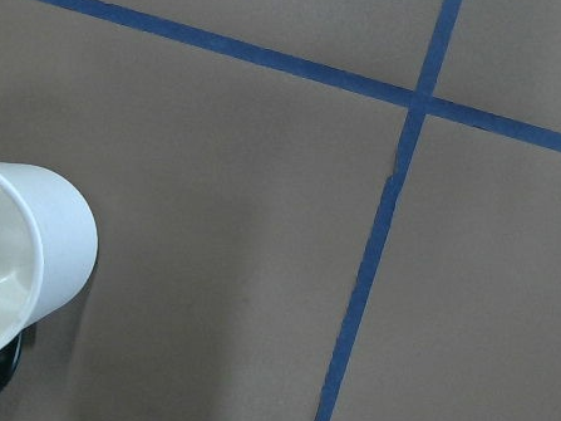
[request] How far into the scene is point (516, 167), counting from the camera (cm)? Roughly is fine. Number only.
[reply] 34
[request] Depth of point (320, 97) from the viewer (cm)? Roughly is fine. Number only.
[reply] 34
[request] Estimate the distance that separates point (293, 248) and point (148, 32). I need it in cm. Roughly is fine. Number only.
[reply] 15
